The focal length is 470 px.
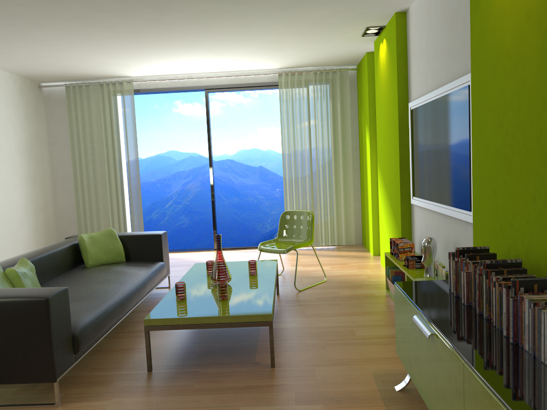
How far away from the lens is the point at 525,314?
165 cm

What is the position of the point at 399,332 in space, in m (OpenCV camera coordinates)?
(0.68, 0.70, 2.58)

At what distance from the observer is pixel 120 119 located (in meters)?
6.96

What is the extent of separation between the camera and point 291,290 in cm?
476

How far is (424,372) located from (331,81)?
5336 millimetres

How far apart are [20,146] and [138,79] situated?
1.88 m

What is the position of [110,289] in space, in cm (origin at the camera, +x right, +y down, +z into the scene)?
(-127, 66, 370)

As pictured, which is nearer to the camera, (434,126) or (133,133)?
(434,126)

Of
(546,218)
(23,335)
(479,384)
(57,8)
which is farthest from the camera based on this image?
(57,8)

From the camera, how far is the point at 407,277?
3.73 metres

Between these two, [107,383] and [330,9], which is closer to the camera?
[107,383]

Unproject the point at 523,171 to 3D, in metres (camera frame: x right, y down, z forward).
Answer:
(1.15, -0.16, 2.17)

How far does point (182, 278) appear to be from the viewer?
4.03 meters

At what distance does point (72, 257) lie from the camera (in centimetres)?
450

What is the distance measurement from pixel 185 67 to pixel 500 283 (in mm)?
5456

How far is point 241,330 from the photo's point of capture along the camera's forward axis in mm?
3689

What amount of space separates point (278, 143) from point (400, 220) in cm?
883

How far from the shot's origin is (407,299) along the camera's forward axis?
2364 millimetres

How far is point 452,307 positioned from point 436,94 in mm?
1966

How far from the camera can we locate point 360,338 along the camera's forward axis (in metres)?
3.39

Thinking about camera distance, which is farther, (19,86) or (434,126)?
(19,86)

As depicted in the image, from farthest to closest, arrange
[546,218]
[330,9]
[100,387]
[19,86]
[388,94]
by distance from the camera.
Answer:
1. [19,86]
2. [388,94]
3. [330,9]
4. [100,387]
5. [546,218]

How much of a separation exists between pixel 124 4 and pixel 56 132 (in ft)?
12.7
